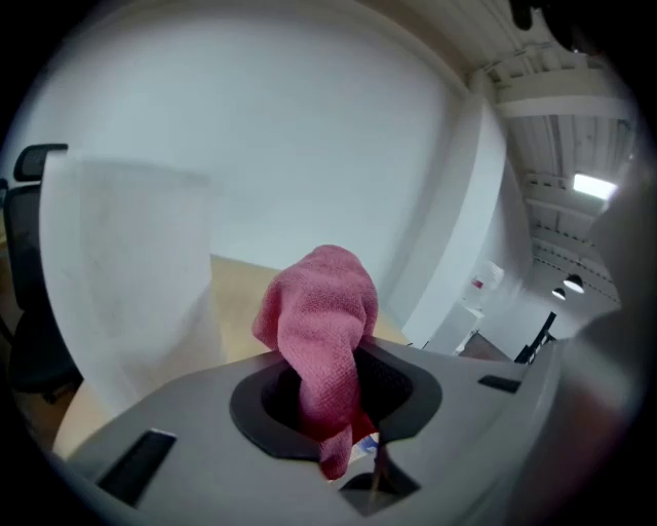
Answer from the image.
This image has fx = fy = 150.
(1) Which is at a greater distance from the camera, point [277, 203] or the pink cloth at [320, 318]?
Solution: point [277, 203]
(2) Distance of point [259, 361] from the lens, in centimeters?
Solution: 6.8
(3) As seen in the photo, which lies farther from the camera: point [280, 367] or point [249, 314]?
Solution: point [249, 314]
